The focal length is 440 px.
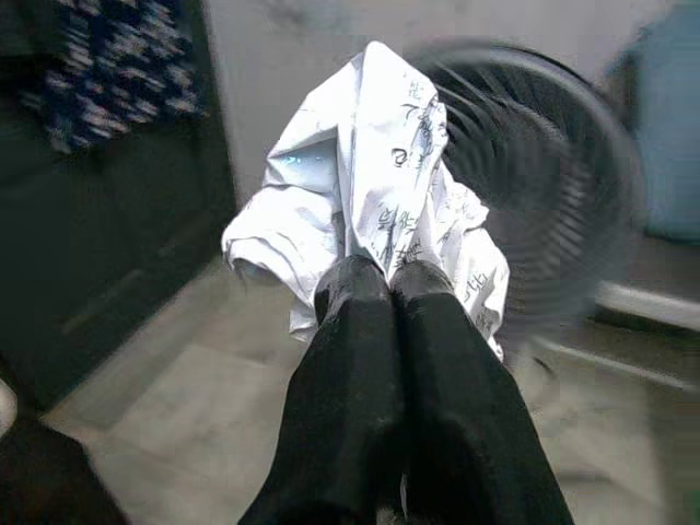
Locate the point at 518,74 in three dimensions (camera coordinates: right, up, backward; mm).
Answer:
(114, 124, -298)

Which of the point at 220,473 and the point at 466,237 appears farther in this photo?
the point at 220,473

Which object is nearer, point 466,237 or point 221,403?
point 466,237

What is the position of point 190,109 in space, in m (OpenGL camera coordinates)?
(-0.367, 0.345, -1.026)

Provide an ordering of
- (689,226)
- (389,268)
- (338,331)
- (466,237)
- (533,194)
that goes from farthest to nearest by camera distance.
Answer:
(689,226) → (533,194) → (466,237) → (389,268) → (338,331)

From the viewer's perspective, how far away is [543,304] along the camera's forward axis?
35.5 centimetres

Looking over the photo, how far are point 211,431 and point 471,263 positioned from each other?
2.977 ft

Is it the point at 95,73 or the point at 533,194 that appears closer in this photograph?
the point at 533,194

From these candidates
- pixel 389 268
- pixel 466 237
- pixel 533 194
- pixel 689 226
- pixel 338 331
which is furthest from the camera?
pixel 689 226

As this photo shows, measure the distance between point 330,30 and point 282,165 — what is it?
105.2 centimetres

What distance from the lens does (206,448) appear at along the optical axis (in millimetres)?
883

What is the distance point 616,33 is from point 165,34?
91.6 cm

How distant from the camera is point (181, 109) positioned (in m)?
1.014

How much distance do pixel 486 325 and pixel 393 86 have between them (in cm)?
7.7

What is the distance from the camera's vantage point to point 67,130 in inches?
32.19

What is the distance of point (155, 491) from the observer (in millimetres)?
826

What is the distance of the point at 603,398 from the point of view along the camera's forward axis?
0.948 meters

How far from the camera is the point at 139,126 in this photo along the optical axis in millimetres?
1020

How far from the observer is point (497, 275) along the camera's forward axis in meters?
0.145

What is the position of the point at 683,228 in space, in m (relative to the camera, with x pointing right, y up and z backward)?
(0.624, 0.058, -0.827)

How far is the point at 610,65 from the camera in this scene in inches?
34.56

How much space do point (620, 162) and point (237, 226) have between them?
288 millimetres

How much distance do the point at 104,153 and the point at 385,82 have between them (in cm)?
101.2
